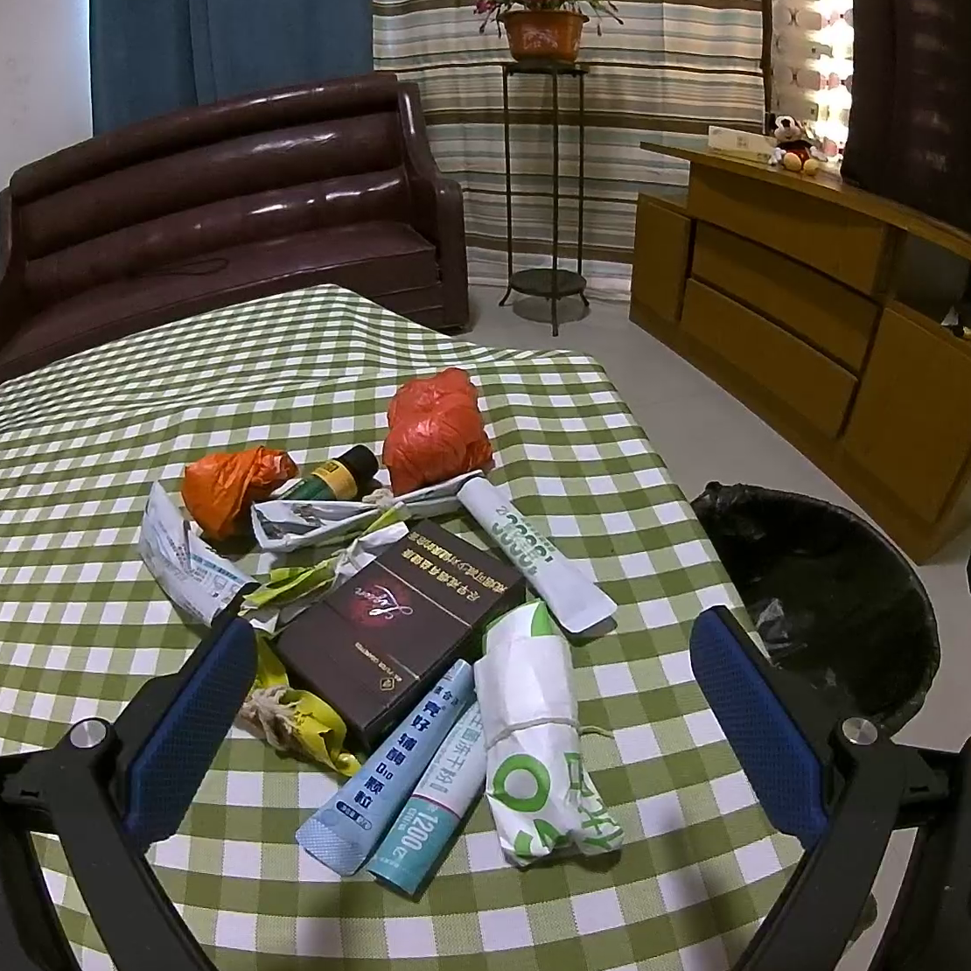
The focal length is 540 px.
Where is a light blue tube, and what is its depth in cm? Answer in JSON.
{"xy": [350, 823], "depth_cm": 13.0}
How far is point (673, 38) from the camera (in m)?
1.39
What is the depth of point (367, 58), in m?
1.74
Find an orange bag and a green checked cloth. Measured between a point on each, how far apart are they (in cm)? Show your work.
Orange bag: at (437, 440), depth ~ 24.4 cm
Green checked cloth: at (38, 598), depth ~ 21.6 cm
Gap in the image plane ~ 23.7 cm
Depth gap = 24.4 - 21.6 = 2.8 cm
Straight-line distance = sqrt(gap in the image plane**2 + depth gap**2) = sqrt(23.7**2 + 2.8**2) = 23.9 cm
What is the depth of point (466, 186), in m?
1.99
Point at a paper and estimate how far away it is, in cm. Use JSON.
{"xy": [544, 799], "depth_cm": 12.7}
